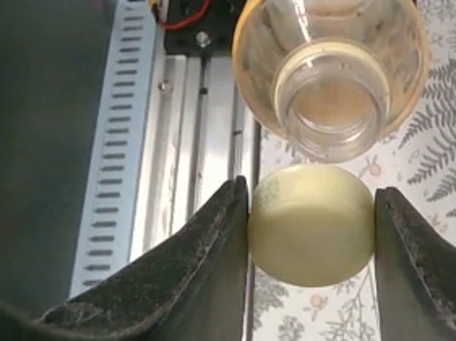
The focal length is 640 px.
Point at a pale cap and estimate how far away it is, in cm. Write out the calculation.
Location: (312, 226)
Edge pixels: (311, 164), (311, 286)
Span in the image = 286 − 164 = 122 px
Physical span ≈ 2.9 cm
Depth = focal length × physical span / span in the image = 640 × 2.9 / 122 = 15.2 cm
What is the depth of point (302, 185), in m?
0.14
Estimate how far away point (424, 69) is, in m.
0.20
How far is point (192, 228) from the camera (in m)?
0.11
